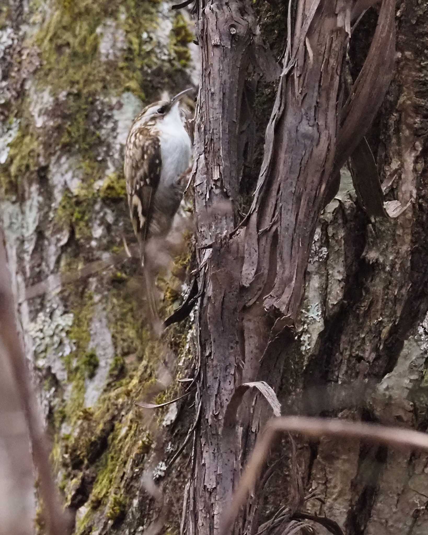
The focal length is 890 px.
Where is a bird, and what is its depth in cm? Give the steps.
Position in the image: (155, 172)
Edges: (152, 313), (163, 99)
Apparent size = sqrt((163 - 152)^2 + (313 - 99)^2) = 214 px
Actual size ≈ 11.3 cm
Depth = focal length * actual size / apparent size = 890 * 11.3 / 214 = 47.0 cm
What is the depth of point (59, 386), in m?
0.38
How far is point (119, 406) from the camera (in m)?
0.35
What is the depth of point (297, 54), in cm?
26.0
